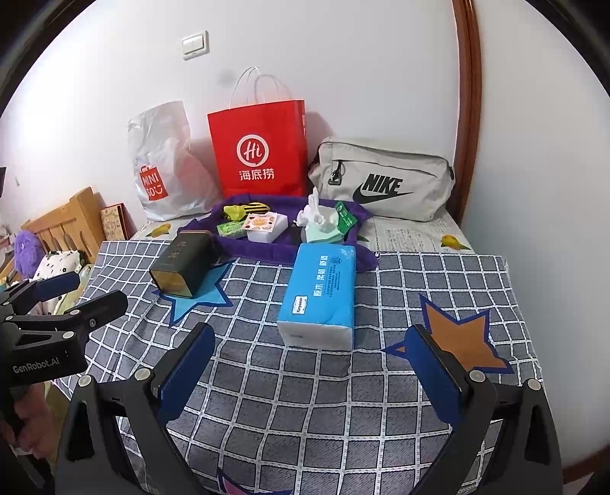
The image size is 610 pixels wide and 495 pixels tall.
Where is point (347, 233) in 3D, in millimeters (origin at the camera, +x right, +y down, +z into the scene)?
(74, -50, 450)

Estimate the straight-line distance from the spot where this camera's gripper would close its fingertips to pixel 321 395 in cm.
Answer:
15.9

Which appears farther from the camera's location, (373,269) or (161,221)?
(161,221)

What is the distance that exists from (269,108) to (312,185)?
0.255 m

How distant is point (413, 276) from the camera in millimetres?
375

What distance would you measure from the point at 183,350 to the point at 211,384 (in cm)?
21.6

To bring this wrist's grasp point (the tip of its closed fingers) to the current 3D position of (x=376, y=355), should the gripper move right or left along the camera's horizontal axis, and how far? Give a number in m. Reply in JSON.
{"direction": "right", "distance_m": 0.082}

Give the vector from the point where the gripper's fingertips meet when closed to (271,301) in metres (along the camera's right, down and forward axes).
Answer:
(-0.061, 0.030, 0.230)

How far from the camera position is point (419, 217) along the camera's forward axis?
527mm

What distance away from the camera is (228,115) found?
0.473 m

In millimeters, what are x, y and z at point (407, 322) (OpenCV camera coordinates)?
(141, 92, 310)

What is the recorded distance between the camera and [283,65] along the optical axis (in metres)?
0.482

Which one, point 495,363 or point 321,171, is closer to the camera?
point 495,363

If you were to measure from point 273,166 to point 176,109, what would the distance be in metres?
0.307

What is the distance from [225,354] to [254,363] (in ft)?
0.137

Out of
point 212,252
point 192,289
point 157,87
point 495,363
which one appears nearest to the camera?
point 495,363

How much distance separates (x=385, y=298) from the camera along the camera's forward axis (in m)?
0.347

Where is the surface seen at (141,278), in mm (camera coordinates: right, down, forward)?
(-353, 41, 399)

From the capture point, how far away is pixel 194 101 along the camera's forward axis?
536mm

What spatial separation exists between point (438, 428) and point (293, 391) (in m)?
0.178

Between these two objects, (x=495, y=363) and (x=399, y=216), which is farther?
(x=399, y=216)

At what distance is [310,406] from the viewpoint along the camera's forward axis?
0.223m

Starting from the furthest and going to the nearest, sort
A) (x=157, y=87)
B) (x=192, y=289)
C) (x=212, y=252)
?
(x=157, y=87) → (x=212, y=252) → (x=192, y=289)

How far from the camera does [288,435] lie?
0.192 meters

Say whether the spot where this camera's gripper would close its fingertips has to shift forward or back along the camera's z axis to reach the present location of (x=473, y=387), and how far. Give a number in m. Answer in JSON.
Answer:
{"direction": "back", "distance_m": 0.072}

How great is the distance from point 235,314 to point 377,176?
421 millimetres

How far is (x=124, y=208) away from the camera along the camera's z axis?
0.756 metres
